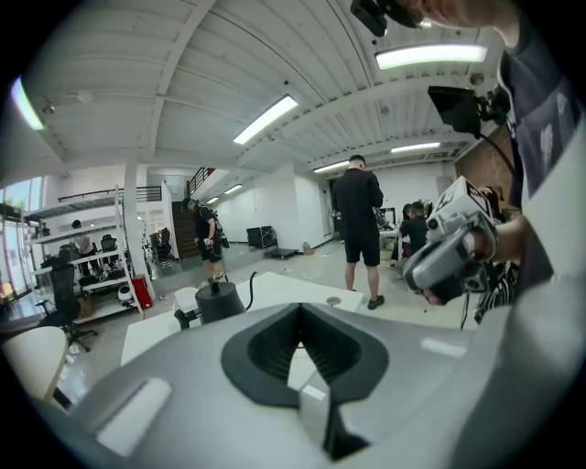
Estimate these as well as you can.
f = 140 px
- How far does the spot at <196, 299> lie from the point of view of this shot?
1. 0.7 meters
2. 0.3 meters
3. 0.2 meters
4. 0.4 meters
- 2
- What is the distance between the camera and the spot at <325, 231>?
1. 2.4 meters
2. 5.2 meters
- 2
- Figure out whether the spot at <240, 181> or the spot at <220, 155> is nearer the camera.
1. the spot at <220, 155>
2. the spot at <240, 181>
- 1
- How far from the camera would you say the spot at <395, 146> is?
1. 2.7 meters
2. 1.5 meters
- 1
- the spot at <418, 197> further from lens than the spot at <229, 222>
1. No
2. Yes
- 1
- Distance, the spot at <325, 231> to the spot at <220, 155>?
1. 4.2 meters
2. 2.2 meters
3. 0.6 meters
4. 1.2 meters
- 1
